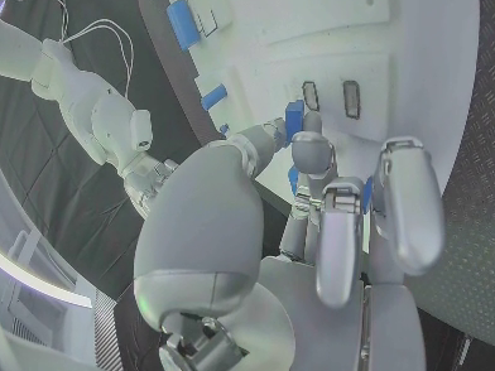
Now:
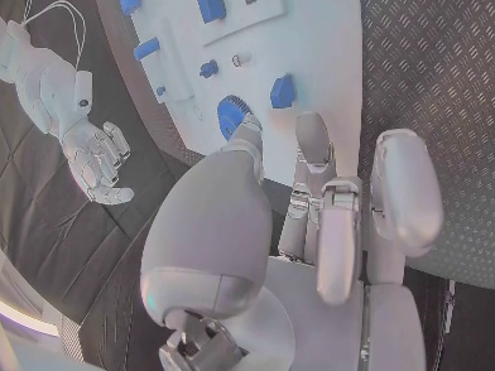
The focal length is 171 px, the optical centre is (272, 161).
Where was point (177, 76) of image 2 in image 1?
[246, 126]
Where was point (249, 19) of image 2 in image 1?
[345, 128]
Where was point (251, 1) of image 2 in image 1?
[352, 116]
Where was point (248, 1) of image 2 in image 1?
[348, 114]
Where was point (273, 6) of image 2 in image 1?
[375, 132]
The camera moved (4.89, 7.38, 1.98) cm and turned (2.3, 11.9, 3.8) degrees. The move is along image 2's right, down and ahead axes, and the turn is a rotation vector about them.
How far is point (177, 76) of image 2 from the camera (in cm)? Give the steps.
Match in image 1: (246, 126)
Lens distortion: too large to triangulate
Estimated depth ≈ 22.1 cm
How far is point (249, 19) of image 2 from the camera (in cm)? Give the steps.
Match in image 1: (345, 128)
Lens distortion: too large to triangulate
Estimated depth ≈ 12.1 cm
